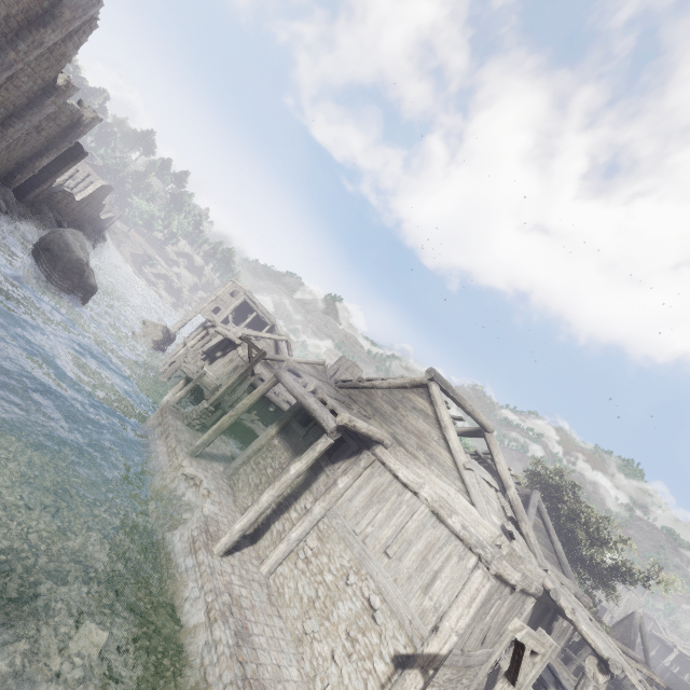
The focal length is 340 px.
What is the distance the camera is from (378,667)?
26.7 feet

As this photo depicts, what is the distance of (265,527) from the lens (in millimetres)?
12266

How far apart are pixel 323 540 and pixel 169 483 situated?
6.09 meters

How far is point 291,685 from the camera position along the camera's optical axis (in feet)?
26.7

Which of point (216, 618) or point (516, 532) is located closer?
point (216, 618)

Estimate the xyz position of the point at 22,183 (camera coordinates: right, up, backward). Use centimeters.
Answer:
(-2834, 1415, -3028)

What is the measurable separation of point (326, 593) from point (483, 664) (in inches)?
230

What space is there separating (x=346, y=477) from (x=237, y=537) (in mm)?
3711

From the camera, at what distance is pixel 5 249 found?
21.2 meters

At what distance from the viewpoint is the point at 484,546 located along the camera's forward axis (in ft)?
28.0

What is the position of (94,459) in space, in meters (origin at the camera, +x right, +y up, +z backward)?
(-8.24, -3.77, -11.34)

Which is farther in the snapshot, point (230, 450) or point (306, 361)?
point (306, 361)

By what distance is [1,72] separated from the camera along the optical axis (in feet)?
61.1

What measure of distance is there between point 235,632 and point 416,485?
579cm

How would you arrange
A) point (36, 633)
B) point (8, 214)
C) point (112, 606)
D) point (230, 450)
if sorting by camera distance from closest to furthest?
point (36, 633) < point (112, 606) < point (230, 450) < point (8, 214)

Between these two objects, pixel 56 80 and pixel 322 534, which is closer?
pixel 322 534

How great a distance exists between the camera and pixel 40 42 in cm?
1884

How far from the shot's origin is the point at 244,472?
1456 centimetres

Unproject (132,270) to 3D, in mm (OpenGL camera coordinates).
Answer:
(-38266, 13466, -62000)

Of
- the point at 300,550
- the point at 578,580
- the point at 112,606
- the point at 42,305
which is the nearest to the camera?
the point at 112,606

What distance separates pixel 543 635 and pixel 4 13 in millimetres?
30711

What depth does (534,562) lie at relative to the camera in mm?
11008

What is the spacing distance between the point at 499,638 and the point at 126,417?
1653 centimetres
